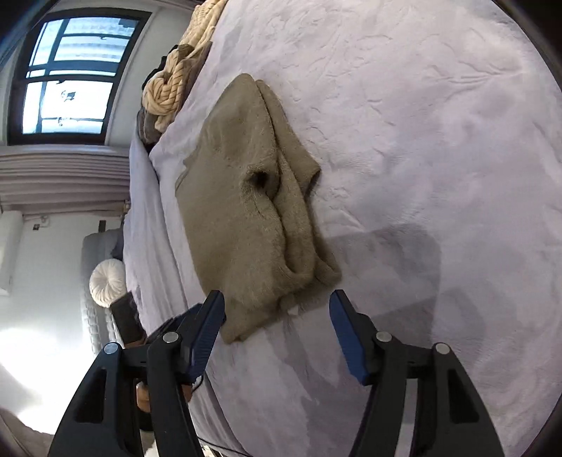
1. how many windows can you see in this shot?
There is one window in view.
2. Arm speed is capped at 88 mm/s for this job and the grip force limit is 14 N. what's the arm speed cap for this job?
The arm speed cap is 88 mm/s.
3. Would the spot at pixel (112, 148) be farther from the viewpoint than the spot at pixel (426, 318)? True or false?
True
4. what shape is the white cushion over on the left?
The white cushion is round.
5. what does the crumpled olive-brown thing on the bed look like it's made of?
Soft woven fabric
